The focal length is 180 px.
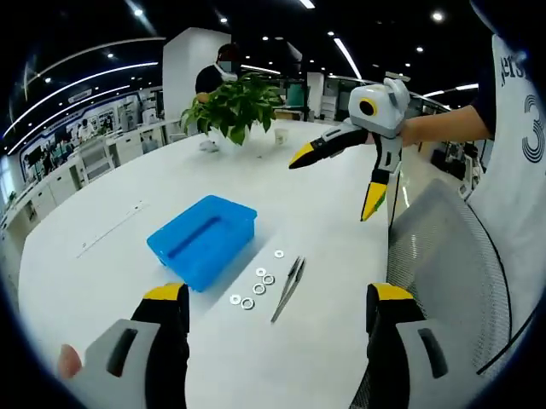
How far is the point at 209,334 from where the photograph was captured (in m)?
0.174

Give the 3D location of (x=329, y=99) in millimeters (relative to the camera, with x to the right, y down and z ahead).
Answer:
(1819, -3611, 5180)

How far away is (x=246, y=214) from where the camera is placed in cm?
31.9

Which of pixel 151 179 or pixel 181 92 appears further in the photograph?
pixel 181 92

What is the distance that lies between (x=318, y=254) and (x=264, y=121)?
1.770ft

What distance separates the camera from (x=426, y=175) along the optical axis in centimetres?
277.9

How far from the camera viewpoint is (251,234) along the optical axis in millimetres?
320

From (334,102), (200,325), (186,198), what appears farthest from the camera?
(334,102)

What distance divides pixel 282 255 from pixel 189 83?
11.370ft

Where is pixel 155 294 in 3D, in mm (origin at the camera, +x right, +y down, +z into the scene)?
(-68, 50, 75)

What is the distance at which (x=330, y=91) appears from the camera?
5.017 metres

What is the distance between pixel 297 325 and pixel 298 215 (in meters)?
0.240

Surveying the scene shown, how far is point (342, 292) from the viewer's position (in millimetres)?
233

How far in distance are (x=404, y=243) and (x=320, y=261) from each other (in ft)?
0.611

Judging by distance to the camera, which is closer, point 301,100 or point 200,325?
point 200,325

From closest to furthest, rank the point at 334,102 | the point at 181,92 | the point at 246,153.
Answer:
1. the point at 246,153
2. the point at 181,92
3. the point at 334,102

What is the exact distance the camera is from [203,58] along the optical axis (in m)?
2.279

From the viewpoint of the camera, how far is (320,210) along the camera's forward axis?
407mm

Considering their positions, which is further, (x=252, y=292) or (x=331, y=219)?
(x=331, y=219)

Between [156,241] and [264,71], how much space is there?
215.97 inches

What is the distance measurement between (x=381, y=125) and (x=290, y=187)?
32.5 cm

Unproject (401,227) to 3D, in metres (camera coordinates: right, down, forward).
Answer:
(0.275, 0.048, 0.325)

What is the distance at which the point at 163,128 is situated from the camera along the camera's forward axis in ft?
9.038
